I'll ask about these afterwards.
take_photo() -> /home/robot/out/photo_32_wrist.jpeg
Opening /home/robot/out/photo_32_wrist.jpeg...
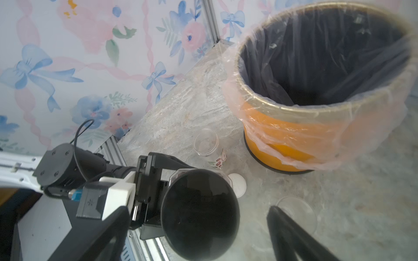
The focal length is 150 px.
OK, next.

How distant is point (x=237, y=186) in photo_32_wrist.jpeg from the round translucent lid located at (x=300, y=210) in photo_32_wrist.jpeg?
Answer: The distance separating the round translucent lid located at (x=300, y=210) in photo_32_wrist.jpeg and point (x=237, y=186) in photo_32_wrist.jpeg is roughly 15.9 centimetres.
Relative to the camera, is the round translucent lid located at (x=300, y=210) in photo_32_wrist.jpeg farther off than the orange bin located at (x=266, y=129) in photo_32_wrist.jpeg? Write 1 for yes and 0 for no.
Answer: 1
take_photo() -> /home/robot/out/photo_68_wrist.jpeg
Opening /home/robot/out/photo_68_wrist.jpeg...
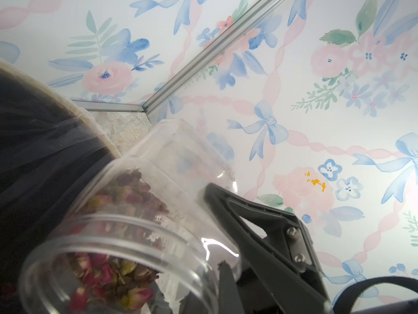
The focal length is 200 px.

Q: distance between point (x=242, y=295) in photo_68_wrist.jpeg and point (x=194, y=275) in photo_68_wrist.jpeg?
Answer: distance from point (x=242, y=295) in photo_68_wrist.jpeg to point (x=194, y=275) in photo_68_wrist.jpeg is roughly 5.6 centimetres
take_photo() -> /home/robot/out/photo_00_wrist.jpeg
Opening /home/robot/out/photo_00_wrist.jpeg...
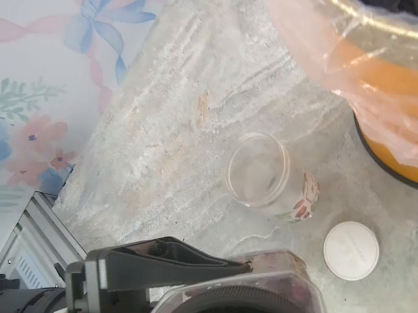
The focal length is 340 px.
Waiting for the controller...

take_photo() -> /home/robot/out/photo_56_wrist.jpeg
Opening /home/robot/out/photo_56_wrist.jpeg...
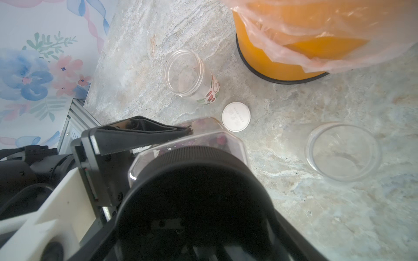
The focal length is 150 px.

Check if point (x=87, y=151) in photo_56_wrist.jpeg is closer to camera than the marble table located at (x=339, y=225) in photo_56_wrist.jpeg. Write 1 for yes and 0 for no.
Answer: 1
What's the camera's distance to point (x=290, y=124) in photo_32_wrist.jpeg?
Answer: Point (x=290, y=124) in photo_32_wrist.jpeg has a depth from the camera of 20.4 centimetres.
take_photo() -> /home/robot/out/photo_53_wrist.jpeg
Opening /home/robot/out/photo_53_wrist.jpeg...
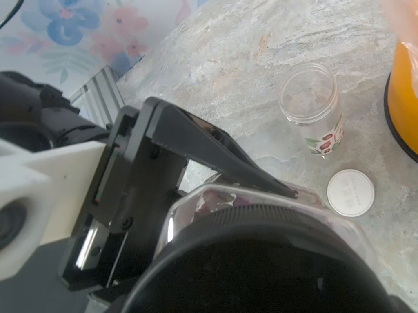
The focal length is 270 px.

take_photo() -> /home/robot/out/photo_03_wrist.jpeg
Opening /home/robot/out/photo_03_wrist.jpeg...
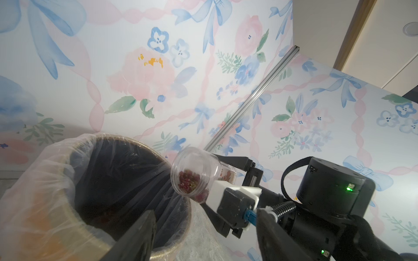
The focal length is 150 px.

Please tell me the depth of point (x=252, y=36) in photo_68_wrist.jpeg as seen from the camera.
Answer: The range from the camera to point (x=252, y=36) in photo_68_wrist.jpeg is 62.8 centimetres.
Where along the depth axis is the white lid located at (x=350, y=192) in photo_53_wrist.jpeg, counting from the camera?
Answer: The distance between the lens and the white lid located at (x=350, y=192) in photo_53_wrist.jpeg is 36.3 centimetres.
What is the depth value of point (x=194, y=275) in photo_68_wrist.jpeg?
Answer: The camera is separated from point (x=194, y=275) in photo_68_wrist.jpeg by 8.2 centimetres.
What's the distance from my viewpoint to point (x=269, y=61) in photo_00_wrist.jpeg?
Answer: From where the picture was taken, point (x=269, y=61) in photo_00_wrist.jpeg is about 51.7 centimetres away.
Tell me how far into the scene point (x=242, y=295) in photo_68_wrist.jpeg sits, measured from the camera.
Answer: In camera coordinates, point (x=242, y=295) in photo_68_wrist.jpeg has a depth of 11.9 centimetres.
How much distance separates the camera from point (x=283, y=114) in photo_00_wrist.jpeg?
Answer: Looking through the camera, point (x=283, y=114) in photo_00_wrist.jpeg is about 47.8 centimetres away.
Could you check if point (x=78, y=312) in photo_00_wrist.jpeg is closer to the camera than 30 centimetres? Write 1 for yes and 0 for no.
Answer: 1
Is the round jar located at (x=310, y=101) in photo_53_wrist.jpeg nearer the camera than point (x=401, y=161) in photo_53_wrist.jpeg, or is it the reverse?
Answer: In the depth comparison of the round jar located at (x=310, y=101) in photo_53_wrist.jpeg and point (x=401, y=161) in photo_53_wrist.jpeg, the closer one is the round jar located at (x=310, y=101) in photo_53_wrist.jpeg.
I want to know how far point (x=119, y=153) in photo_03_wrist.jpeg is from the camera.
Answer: The distance from the camera to point (x=119, y=153) in photo_03_wrist.jpeg is 31.4 centimetres.
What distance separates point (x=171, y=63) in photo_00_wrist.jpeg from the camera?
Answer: The z-distance from the camera to point (x=171, y=63) in photo_00_wrist.jpeg is 63.0 centimetres.
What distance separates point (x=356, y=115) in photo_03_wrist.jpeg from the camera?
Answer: The camera is separated from point (x=356, y=115) in photo_03_wrist.jpeg by 62.7 centimetres.
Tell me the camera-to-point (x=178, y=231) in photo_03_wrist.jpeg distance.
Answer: Point (x=178, y=231) in photo_03_wrist.jpeg is at a depth of 24.5 centimetres.
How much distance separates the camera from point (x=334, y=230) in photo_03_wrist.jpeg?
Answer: Measured from the camera, point (x=334, y=230) in photo_03_wrist.jpeg is 19.1 centimetres away.
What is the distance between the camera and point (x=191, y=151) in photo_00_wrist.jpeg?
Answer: Relative to the camera, point (x=191, y=151) in photo_00_wrist.jpeg sits at a depth of 54.8 centimetres.
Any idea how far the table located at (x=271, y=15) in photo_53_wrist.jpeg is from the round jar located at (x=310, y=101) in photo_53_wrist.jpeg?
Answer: A string stretched from the table located at (x=271, y=15) in photo_53_wrist.jpeg to the round jar located at (x=310, y=101) in photo_53_wrist.jpeg would measure 33.5 centimetres.
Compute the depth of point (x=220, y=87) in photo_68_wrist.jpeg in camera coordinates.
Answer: The camera is separated from point (x=220, y=87) in photo_68_wrist.jpeg by 68.8 centimetres.
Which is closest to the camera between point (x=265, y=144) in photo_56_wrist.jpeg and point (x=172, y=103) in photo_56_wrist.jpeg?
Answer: Of the two, point (x=265, y=144) in photo_56_wrist.jpeg and point (x=172, y=103) in photo_56_wrist.jpeg, the one nearest the camera is point (x=265, y=144) in photo_56_wrist.jpeg.
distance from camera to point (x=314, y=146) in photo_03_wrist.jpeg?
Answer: The depth of point (x=314, y=146) in photo_03_wrist.jpeg is 67.7 centimetres.
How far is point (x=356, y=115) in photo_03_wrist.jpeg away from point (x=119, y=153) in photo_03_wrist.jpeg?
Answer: Straight-line distance, point (x=356, y=115) in photo_03_wrist.jpeg to point (x=119, y=153) in photo_03_wrist.jpeg: 89.8 centimetres.
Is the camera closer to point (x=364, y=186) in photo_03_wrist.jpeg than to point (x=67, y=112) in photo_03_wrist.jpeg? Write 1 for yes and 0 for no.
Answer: 1
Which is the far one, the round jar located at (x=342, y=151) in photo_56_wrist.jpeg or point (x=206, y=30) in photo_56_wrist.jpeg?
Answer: Between the round jar located at (x=342, y=151) in photo_56_wrist.jpeg and point (x=206, y=30) in photo_56_wrist.jpeg, the object deeper in the scene is point (x=206, y=30) in photo_56_wrist.jpeg.
